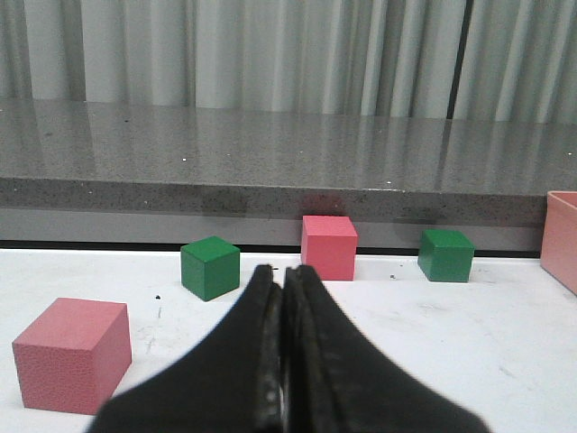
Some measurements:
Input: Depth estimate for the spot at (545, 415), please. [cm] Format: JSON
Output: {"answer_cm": 35.1}
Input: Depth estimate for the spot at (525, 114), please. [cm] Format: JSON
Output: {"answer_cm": 122.7}
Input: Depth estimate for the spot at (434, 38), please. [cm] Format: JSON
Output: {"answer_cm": 114.1}
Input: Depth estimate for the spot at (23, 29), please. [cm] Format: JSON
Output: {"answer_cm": 107.4}
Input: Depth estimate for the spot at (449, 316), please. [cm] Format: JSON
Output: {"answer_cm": 47.5}
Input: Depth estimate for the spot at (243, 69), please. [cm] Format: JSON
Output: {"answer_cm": 115.5}
